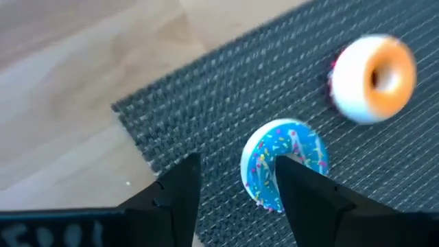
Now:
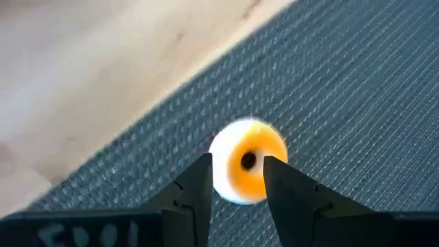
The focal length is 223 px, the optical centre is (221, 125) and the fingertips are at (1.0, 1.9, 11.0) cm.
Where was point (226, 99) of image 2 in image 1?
[365, 13]
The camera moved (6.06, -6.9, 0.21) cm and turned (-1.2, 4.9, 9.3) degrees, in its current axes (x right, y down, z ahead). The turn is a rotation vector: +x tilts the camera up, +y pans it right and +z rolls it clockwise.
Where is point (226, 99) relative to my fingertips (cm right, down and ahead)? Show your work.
In image 1: (365, 13)
Lens distortion: small
With the camera's turn undone = (365, 13) rotated by (1.2, -4.9, -9.3) degrees = (322, -7)
Parallax in y = -7 - 99 = -106 px
Pixels from centre = -7 - 125 = -132 px
Depth = (focal length * move down - pixels from centre * move ahead) / parallax = (223 * (-6.9) - (-132) * 0.21) / (-106) = (-1538.7 - (-27.72)) / (-106) = -1510.98 / (-106) = 14.3 cm
Right of the camera = (x - centre x) * depth / focal length = (226 - 221) * 14.3 / 223 = 0.3 cm
Down from the camera = (y - centre y) * depth / focal length = (99 - 125) * 14.3 / 223 = -1.7 cm
From the fingertips = (right, down, depth) - fingertips = (0.3, -1.7, 14.3) - (1.0, 1.9, 11.0) = (-0.7, -3.6, 3.3) cm
Between the fingers? no
